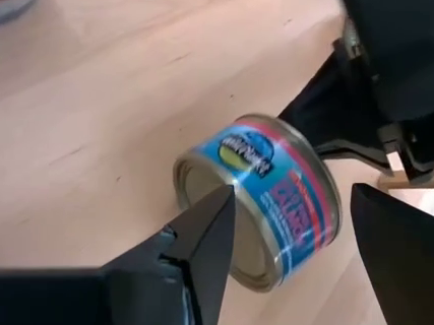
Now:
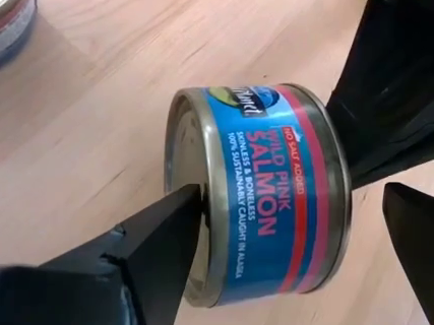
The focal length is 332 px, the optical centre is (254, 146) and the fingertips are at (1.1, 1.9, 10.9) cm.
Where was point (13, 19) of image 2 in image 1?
out of view
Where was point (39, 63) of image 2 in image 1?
[34, 31]
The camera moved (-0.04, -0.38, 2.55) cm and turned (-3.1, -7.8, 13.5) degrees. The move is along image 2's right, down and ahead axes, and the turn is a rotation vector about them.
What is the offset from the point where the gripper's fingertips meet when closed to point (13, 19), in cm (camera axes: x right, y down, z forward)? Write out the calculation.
Match in image 1: out of view, so can't triangulate
Estimated depth ≈ 12.1 cm
Right of the camera = (x − centre x) × depth ÷ focal length = (13 − 254) × 12.1 ÷ 332 = -8.8 cm
Down from the camera = (y − centre y) × depth ÷ focal length = (19 − 146) × 12.1 ÷ 332 = -4.6 cm
From the fingertips = (right, down, depth) − fingertips = (-8.8, -4.6, 12.1) − (1.1, 1.9, 10.9) = (-9.9, -6.5, 1.2) cm
Is that point where the fingertips would close? no
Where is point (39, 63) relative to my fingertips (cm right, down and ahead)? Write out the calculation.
Match in image 1: (34, 31)
Lens distortion: small
Without the rotation = (34, 31) rotated by (3.1, 7.8, -13.5) degrees = (70, 67)
Parallax in x = 70 − 39 = 31 px
Pixels from centre = 70 − 254 = -184 px
Depth = (focal length × move right − pixels from centre × move ahead) ÷ parallax = (332 × (-0.04) − (-184) × 2.55) ÷ 31 = (-13.28 − (-469.2)) ÷ 31 = 455.92 ÷ 31 = 14.7 cm
Right of the camera ≈ -9.7 cm
Down from the camera ≈ -3.7 cm
From the fingertips = (right, down, depth) − fingertips = (-9.7, -3.7, 14.7) − (1.1, 1.9, 10.9) = (-10.8, -5.6, 3.8) cm
Is that point where the fingertips would close? no
